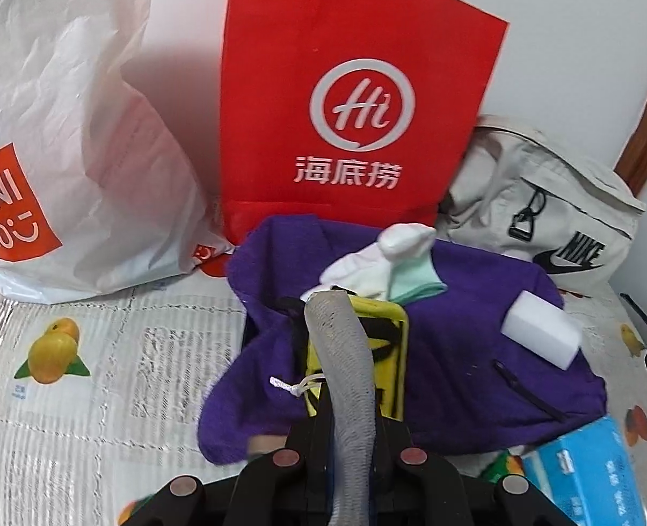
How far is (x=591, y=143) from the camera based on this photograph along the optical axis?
0.43 meters

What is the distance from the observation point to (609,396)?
0.846 ft

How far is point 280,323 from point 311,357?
0.115 feet

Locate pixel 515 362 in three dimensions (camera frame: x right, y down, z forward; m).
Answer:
(0.185, 0.091, 0.268)

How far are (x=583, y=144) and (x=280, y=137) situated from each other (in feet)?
1.76

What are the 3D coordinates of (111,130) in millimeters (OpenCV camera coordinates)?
(-132, -87, 164)

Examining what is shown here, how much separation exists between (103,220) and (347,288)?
0.626 feet

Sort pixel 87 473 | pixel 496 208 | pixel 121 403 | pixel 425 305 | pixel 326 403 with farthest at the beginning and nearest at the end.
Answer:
pixel 496 208
pixel 425 305
pixel 121 403
pixel 87 473
pixel 326 403

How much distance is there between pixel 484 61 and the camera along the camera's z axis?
0.736 ft

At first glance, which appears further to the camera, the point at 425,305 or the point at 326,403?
the point at 425,305

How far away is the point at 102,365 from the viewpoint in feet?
0.69

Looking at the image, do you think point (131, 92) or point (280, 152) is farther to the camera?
point (280, 152)

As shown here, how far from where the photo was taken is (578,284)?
365 mm

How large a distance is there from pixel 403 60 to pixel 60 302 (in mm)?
363

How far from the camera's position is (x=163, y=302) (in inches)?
10.50

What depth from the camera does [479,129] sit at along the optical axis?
314 mm

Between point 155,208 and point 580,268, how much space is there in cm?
48.2

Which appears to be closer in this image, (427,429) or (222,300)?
(427,429)

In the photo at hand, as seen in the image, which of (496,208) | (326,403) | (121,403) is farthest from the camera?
(496,208)

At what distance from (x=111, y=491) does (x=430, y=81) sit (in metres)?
0.39

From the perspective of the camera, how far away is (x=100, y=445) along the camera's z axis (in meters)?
0.17

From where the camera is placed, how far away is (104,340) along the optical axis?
22.8cm

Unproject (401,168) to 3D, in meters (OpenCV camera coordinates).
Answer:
(0.071, -0.090, 0.295)
